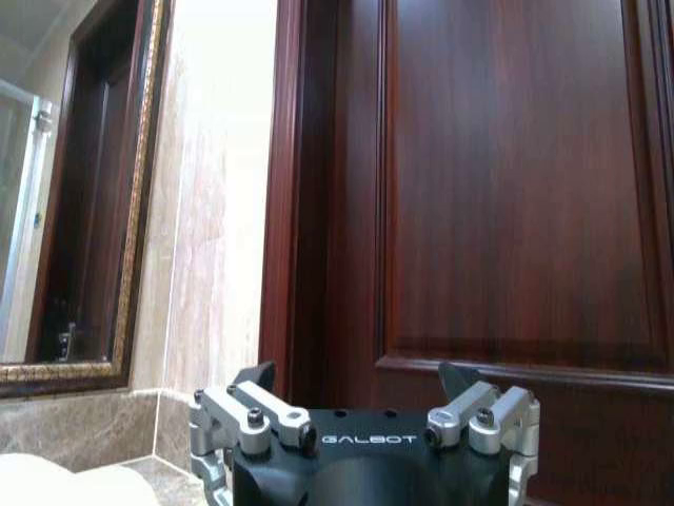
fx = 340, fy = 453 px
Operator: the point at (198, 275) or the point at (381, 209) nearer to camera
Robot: point at (381, 209)
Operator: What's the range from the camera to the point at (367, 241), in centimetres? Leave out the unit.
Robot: 68.3
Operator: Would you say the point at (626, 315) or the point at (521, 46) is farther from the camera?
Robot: point at (521, 46)
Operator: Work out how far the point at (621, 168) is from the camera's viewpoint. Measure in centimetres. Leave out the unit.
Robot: 46.4
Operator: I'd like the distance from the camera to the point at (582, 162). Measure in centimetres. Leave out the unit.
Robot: 49.1
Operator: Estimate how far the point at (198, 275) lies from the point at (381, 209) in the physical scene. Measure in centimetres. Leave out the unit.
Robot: 47.2
